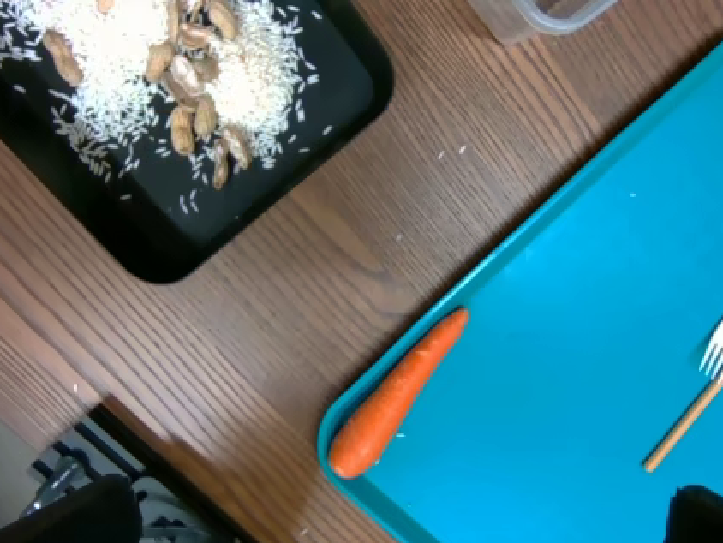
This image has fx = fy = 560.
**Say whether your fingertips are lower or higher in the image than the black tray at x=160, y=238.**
Lower

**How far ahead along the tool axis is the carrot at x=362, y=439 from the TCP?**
Around 0.215 m

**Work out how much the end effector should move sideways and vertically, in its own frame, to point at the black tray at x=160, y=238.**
Left by 0.151 m / down by 0.039 m

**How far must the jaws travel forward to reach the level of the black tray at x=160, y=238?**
Around 0.255 m

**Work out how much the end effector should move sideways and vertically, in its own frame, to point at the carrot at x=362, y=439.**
Left by 0.027 m / down by 0.161 m

